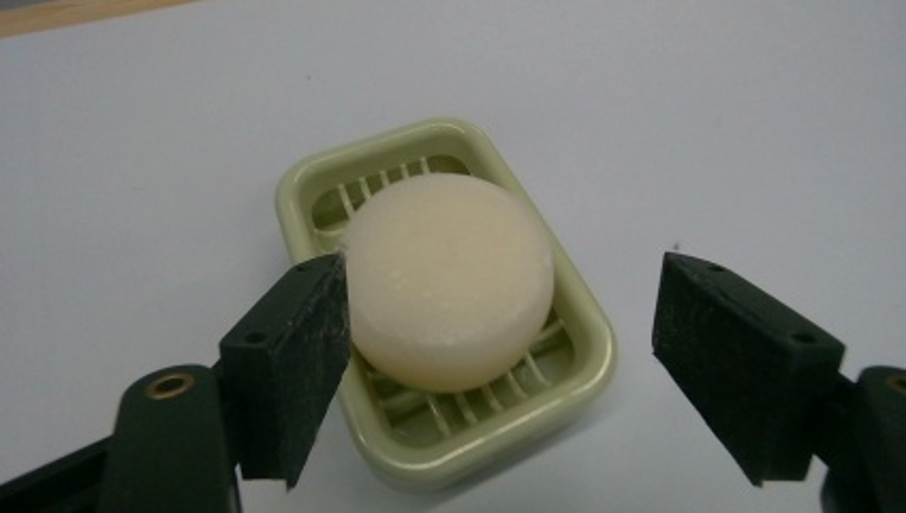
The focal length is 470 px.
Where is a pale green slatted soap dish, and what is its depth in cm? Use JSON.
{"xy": [578, 394], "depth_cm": 13.4}
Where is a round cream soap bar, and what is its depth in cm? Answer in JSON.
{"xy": [449, 278], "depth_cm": 13.3}
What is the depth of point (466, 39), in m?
0.26
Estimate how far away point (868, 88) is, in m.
0.25
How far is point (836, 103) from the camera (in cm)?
24.2
